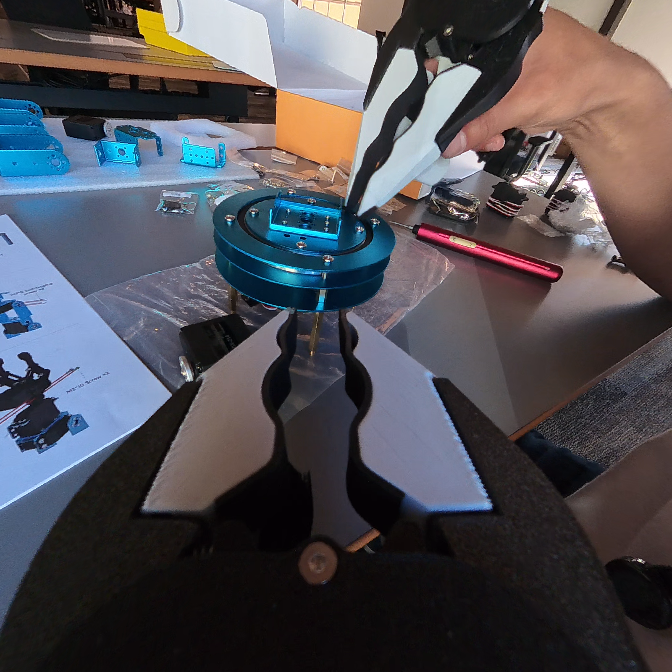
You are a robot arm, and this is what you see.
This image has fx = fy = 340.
From the viewpoint of this photo, the red screwdriver at (487,253) is 39.4cm away.
The square blue bracket at (304,220) appears at a camera distance of 22.8cm.
The photo places the spot at pixel (586,431) at a depth of 126.4cm.
The black servo at (212,337) appears at a camera distance of 21.0cm.
Looking through the camera, the instruction sheet at (7,355) is about 19.6cm away.
A string stretched from the square blue bracket at (304,220) to the instruction sheet at (7,355) would measure 20.0cm.
The direct distance between the red screwdriver at (487,253) and the open orange box at (313,124) works out to 35.9cm.
